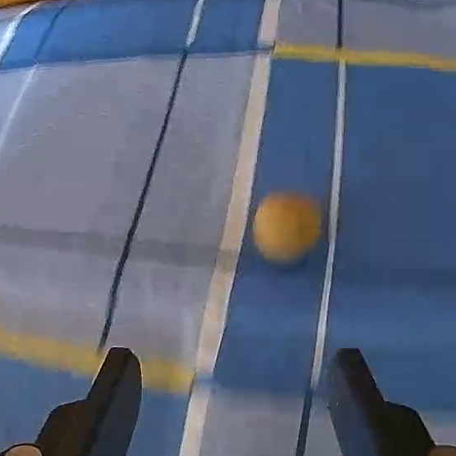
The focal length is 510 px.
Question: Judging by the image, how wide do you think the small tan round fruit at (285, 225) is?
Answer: 26 mm

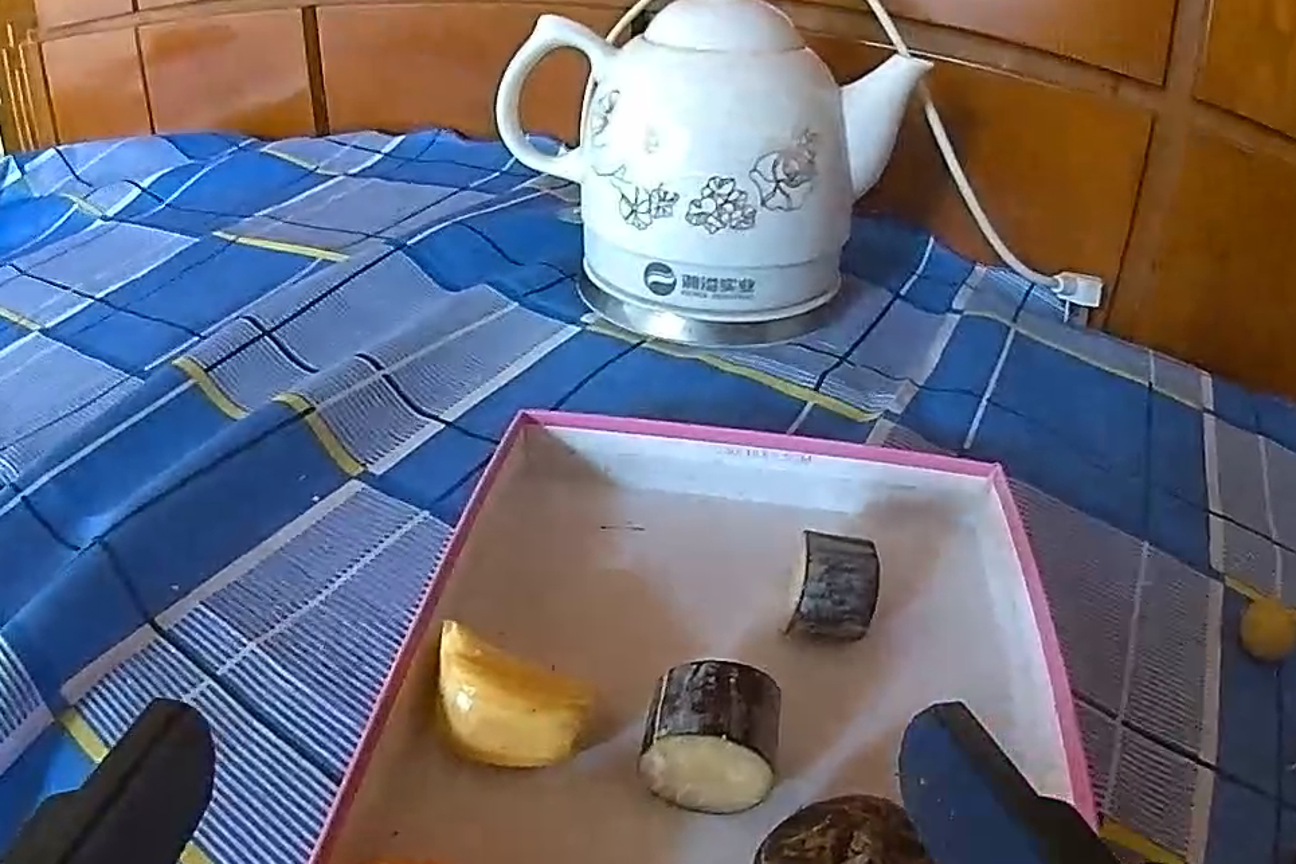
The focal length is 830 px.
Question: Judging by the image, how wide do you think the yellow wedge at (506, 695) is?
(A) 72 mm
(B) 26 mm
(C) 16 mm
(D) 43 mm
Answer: (D) 43 mm

